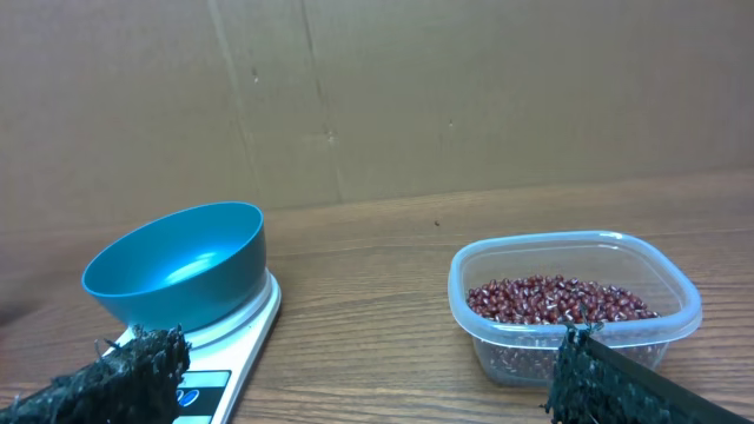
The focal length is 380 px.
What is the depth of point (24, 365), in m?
0.402
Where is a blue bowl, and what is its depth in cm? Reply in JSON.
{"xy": [192, 283], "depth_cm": 30.8}
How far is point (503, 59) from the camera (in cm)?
53.3
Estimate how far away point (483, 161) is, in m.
0.597
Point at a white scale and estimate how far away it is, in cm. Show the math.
Pixel: (226, 342)
Opposite edges: (187, 332), (254, 362)
Apparent span = sqrt((254 - 187)^2 + (362 - 332)^2) = 73 px
True span: about 6.6 cm
Depth = focal length * true span / apparent span = 380 * 6.6 / 73 = 34.4 cm
